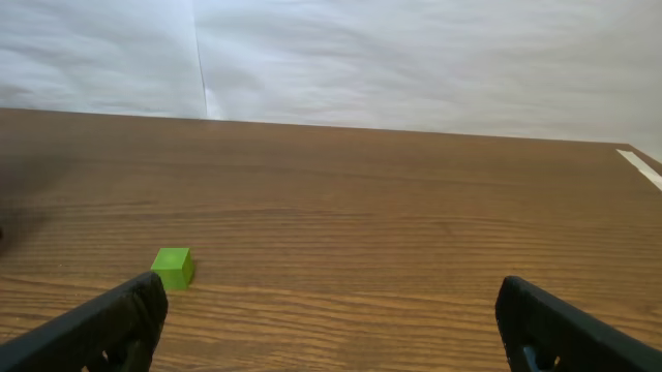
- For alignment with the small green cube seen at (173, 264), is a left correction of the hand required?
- Yes
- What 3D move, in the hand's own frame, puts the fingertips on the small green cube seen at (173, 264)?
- 139 mm to the left, 122 mm down, 151 mm forward
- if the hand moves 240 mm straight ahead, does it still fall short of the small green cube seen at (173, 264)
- No
